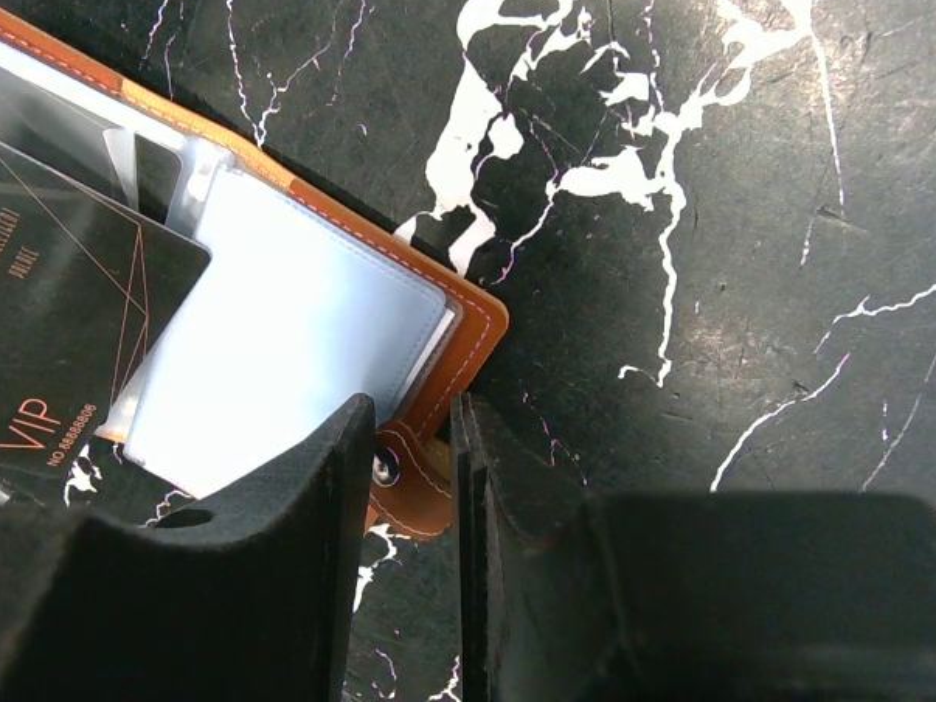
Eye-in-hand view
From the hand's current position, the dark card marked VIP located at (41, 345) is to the left.
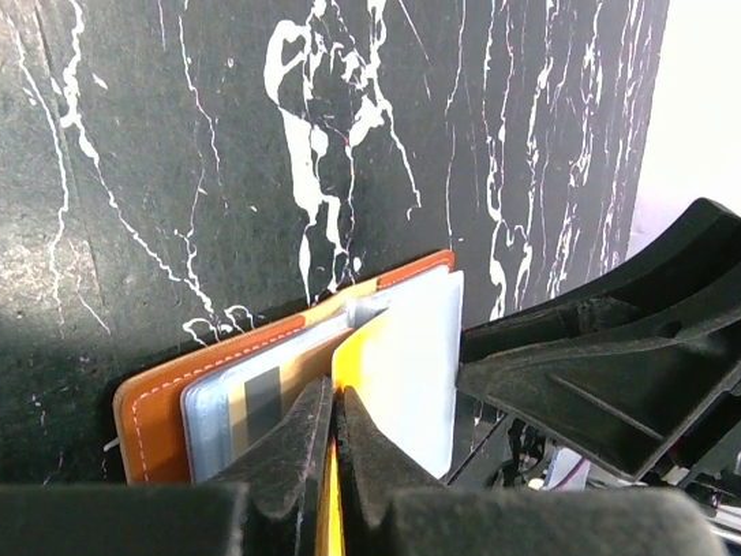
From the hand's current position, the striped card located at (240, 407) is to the left.
